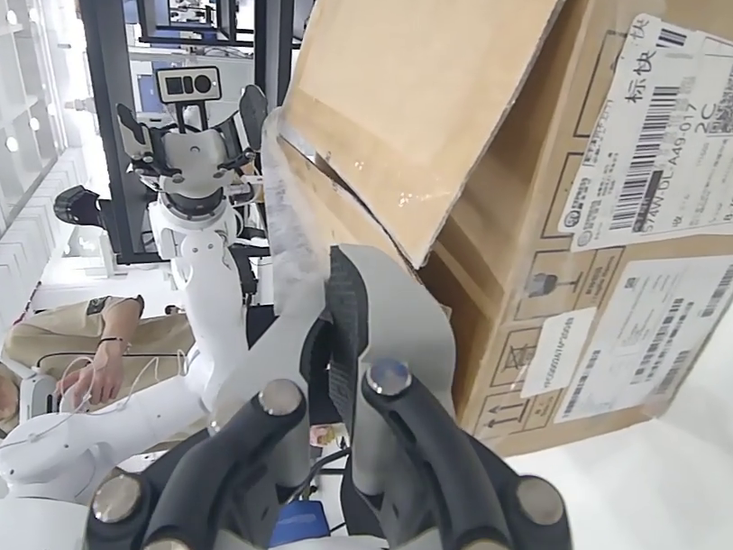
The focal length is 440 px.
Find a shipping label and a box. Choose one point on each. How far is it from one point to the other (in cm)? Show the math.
Shipping label: at (699, 128), depth ≈ 16.0 cm
Box: at (574, 122), depth ≈ 14.2 cm
Offset across the image ≈ 5.9 cm
Depth offset = 16.0 - 14.2 = 1.8 cm
Straight-line distance = √(offset across the image² + depth offset²) = √(5.9² + 1.8²) = 6.2 cm
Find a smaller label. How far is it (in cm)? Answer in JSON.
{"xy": [563, 336], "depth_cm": 19.6}
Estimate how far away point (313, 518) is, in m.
1.496
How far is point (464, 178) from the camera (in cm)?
15.6
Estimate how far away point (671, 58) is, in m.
0.141
